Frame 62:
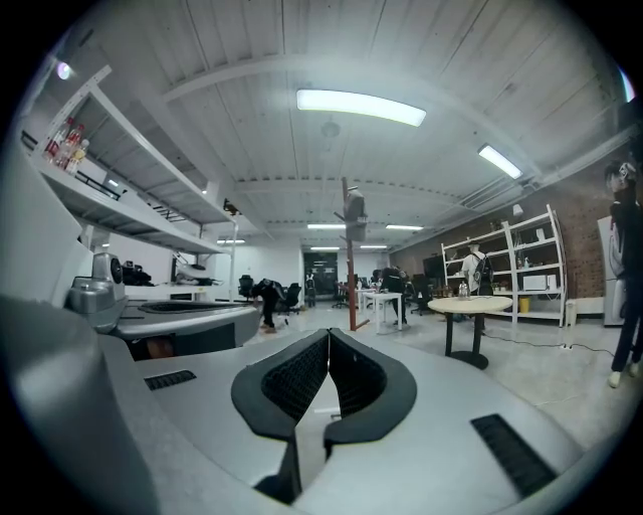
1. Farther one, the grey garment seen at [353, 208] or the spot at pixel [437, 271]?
The spot at pixel [437, 271]
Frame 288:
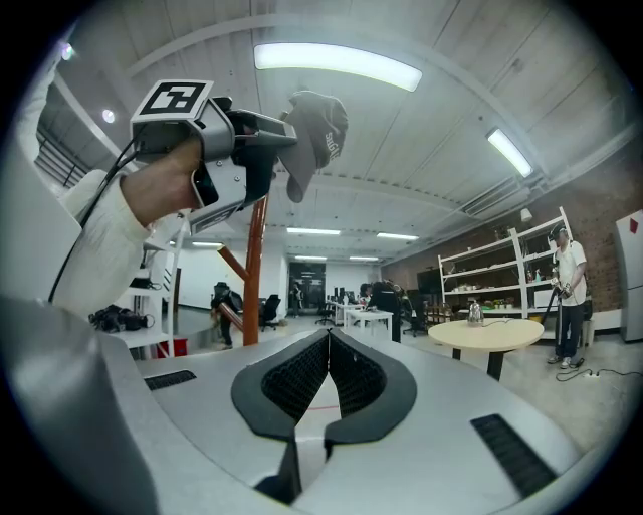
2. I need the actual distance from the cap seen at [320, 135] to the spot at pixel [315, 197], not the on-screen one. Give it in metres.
2.26 meters
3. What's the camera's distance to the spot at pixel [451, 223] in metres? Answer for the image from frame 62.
3.11 meters
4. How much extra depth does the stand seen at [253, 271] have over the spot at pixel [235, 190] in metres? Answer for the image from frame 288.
0.13 meters
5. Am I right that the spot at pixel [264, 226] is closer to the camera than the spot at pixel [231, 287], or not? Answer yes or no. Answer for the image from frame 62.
No
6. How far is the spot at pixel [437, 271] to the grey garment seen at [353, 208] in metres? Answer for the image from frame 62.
3.96 meters
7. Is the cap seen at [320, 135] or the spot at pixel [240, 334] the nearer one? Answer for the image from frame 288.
The cap seen at [320, 135]
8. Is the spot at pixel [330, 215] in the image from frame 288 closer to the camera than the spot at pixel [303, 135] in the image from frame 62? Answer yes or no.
No
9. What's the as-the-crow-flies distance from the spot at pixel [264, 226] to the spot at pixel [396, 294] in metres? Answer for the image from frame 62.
3.30 meters
